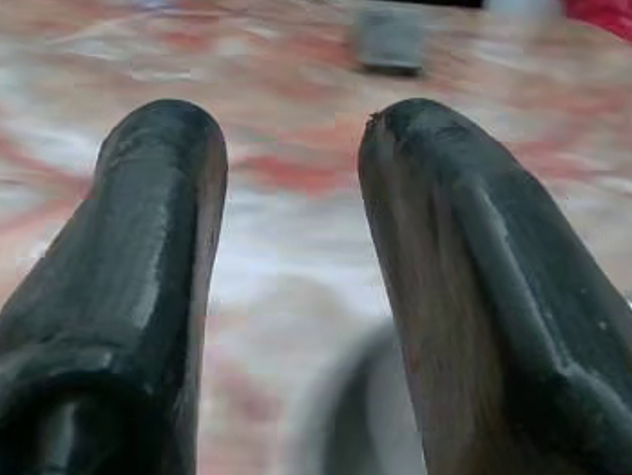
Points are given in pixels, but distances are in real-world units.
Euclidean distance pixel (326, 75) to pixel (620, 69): 0.363m.
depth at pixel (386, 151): 0.090m.
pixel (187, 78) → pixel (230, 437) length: 0.377m.
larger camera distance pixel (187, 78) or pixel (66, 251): Pixel (187, 78).
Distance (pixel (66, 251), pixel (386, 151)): 0.042m.
